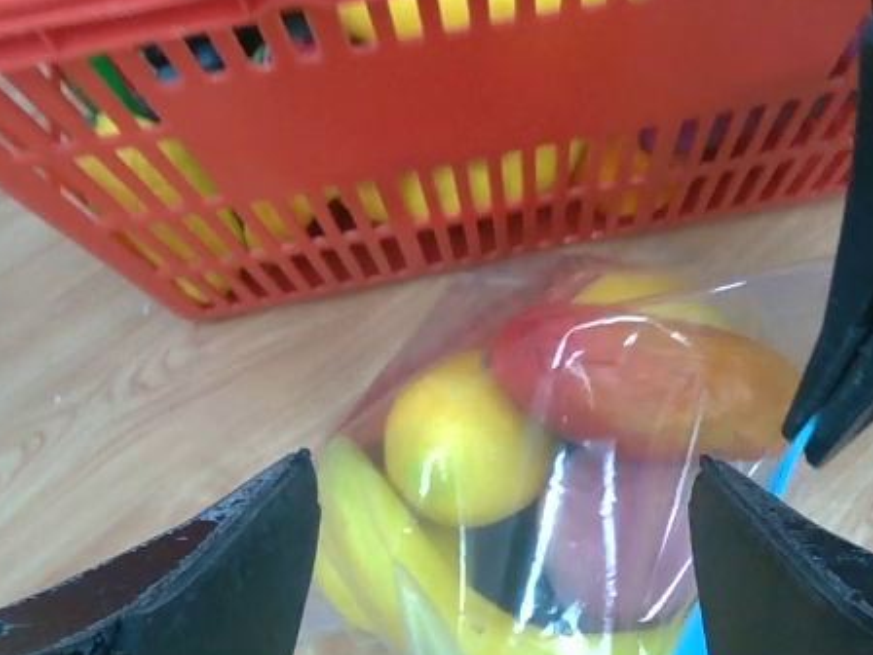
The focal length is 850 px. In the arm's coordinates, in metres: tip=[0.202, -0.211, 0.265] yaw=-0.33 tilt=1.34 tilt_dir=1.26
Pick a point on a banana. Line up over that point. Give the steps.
Banana: at (451, 613)
Spot straight below the gripper: (537, 628)
Offset right in the image ≈ -0.031 m
Offset up in the image ≈ 0.005 m
Image right, in the arm's axes = (cos(yaw), sin(yaw)) = (cos(-0.33), sin(-0.33)) = (0.946, -0.324)
Image up, in the arm's axes = (-sin(yaw), cos(yaw)) = (0.324, 0.946)
Move = offset right · image right + offset up · image up = -0.031 · (0.946, -0.324) + 0.005 · (0.324, 0.946) = (-0.028, 0.015) m
Goal = tip + move = (0.202, -0.211) + (-0.028, 0.015) = (0.174, -0.196) m
Length of the move = √((-0.028)² + 0.015²) = 0.032 m
Lined up before moving (within 0.02 m)? 0.032 ≥ 0.02, so no
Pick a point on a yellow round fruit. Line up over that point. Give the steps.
Yellow round fruit: at (460, 445)
Spot straight below the gripper: (537, 628)
Offset right in the image ≈ -0.027 m
Offset up in the image ≈ 0.060 m
Image right, in the arm's axes = (cos(yaw), sin(yaw)) = (cos(-0.33), sin(-0.33)) = (0.946, -0.324)
Image up, in the arm's axes = (-sin(yaw), cos(yaw)) = (0.324, 0.946)
Move = offset right · image right + offset up · image up = -0.027 · (0.946, -0.324) + 0.060 · (0.324, 0.946) = (-0.006, 0.066) m
Goal = tip + move = (0.202, -0.211) + (-0.006, 0.066) = (0.196, -0.145) m
Length of the move = √((-0.006)² + 0.066²) = 0.066 m
Lined up before moving (within 0.02 m)? 0.066 ≥ 0.02, so no
